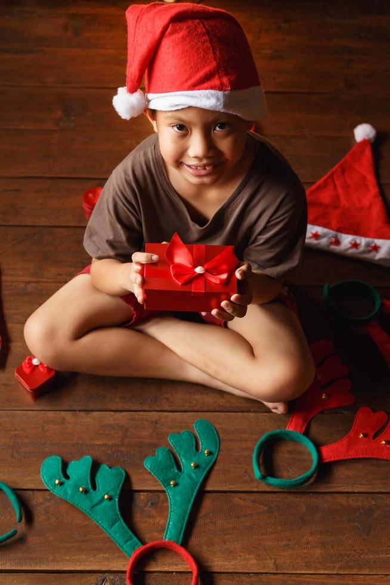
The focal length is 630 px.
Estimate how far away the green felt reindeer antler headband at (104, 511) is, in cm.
112.8
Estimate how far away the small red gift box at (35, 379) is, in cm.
122.5
